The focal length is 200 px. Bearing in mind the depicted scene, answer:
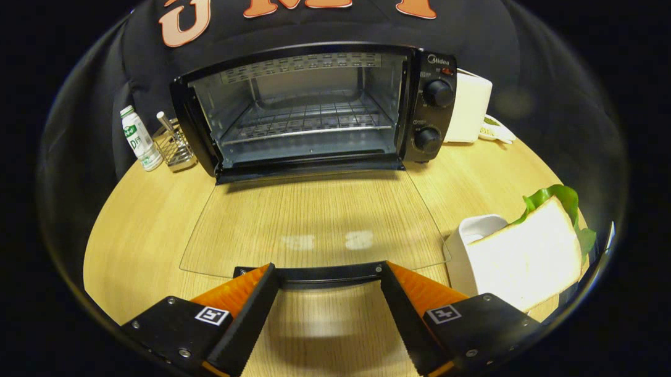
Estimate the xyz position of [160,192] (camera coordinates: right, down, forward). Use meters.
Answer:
(-0.343, 0.011, 0.286)

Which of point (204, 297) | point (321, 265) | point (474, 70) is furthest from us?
point (474, 70)

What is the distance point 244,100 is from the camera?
31.0 centimetres

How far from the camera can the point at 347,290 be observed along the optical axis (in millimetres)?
170

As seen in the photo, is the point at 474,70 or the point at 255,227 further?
the point at 474,70

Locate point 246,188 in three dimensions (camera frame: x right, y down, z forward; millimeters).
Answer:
(-130, 0, 277)

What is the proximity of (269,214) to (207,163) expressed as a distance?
4.82 inches

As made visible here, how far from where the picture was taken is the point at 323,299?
0.541ft

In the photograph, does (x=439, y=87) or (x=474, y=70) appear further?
(x=474, y=70)

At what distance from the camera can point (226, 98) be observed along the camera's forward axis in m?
0.245

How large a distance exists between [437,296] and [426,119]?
0.211 meters

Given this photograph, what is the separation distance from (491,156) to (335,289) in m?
0.370

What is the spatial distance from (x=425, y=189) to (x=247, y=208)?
9.46 inches

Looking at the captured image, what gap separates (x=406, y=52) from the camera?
155 millimetres

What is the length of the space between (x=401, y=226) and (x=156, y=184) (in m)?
0.472

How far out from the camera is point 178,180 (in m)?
0.304

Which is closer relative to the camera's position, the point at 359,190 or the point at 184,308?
the point at 184,308

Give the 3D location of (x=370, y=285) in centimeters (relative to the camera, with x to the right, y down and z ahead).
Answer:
(3.4, 10.7, 17.1)

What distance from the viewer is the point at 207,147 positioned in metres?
0.227

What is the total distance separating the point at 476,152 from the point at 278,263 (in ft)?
1.253

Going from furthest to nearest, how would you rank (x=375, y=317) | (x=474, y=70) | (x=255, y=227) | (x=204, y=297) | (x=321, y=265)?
(x=474, y=70)
(x=255, y=227)
(x=321, y=265)
(x=375, y=317)
(x=204, y=297)

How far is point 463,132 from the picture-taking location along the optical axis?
31.7 centimetres

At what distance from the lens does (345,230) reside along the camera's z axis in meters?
0.221
